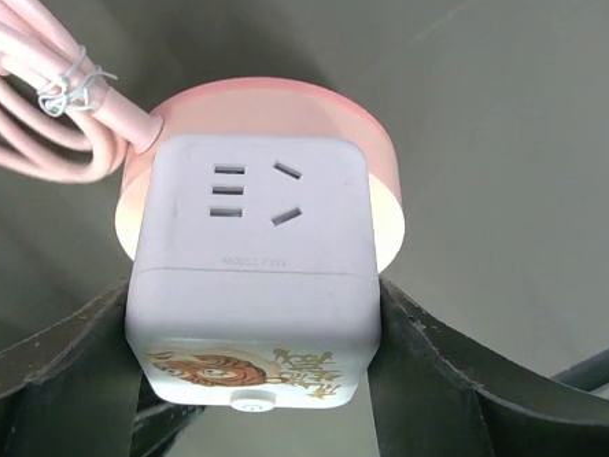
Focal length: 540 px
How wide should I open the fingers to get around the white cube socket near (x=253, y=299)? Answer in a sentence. Side to side, the width of the white cube socket near (x=253, y=299) is about 2.1 inches.
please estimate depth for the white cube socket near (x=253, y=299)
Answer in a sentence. Relative to the camera, the white cube socket near (x=253, y=299) sits at a depth of 4.5 inches.
